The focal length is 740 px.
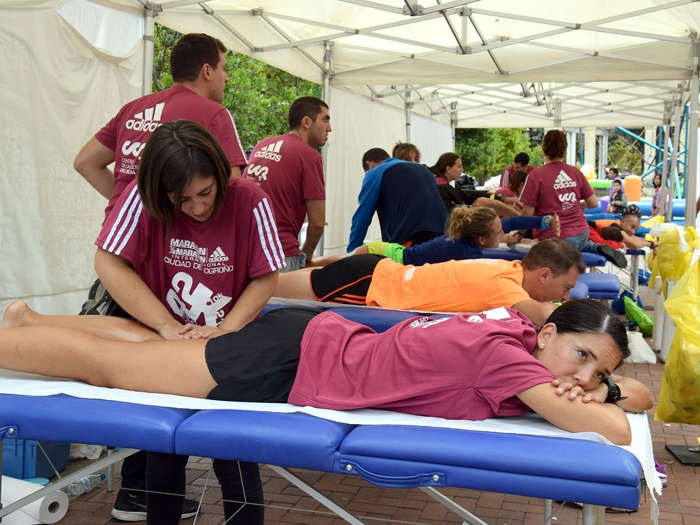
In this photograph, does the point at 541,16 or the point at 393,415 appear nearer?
the point at 393,415

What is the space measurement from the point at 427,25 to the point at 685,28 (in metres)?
2.12

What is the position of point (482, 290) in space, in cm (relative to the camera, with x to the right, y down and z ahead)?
(55, 12, 307)

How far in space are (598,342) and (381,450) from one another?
565mm

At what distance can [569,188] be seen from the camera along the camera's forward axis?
549cm

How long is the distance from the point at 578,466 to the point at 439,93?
9537mm

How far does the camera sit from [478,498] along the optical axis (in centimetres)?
275

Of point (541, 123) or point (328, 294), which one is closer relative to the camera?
point (328, 294)

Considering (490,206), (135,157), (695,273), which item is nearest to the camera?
(135,157)

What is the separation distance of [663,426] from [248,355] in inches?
102

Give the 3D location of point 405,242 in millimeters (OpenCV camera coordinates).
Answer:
(346, -126, 4671)

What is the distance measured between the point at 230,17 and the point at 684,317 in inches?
152

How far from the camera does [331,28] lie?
19.8 feet

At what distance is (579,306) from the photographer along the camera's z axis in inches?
69.2

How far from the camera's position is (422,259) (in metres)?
3.91

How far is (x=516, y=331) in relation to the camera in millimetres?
1749

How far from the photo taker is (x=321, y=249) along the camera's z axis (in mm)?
7377

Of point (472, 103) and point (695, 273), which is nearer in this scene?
point (695, 273)

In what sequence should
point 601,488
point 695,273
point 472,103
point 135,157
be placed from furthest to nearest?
point 472,103, point 695,273, point 135,157, point 601,488

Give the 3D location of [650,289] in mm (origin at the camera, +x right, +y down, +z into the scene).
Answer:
(3510, 311, 8735)

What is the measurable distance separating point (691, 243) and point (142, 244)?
3.25m

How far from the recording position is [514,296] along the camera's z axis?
3000mm

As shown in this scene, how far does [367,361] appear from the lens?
1.80 metres
